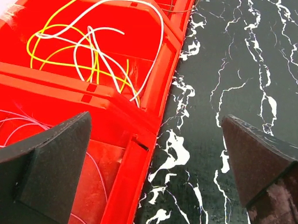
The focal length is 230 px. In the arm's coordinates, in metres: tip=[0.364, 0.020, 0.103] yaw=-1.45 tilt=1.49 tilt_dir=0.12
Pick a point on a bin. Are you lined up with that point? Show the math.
Bin: at (166, 72)
Where the gripper would land, going straight down: (156, 165)
Gap right in the picture ≈ 0.008 m
Gap up in the picture ≈ 0.087 m
Picture right, in the arm's axes = (cos(yaw), sin(yaw)) = (cos(-1.45), sin(-1.45)) = (0.121, -0.993)
Picture up, in the arm's axes = (-sin(yaw), cos(yaw)) = (0.993, 0.121)
Move = gap right × picture right + gap up × picture up = 0.008 × (0.121, -0.993) + 0.087 × (0.993, 0.121) = (0.087, 0.003) m
Target = tip + move = (0.364, 0.020) + (0.087, 0.003) = (0.451, 0.023) m
Length of the move = √(0.087² + 0.003²) = 0.087 m
Lined up (within 0.02 m)? 0.087 ≥ 0.02, so no
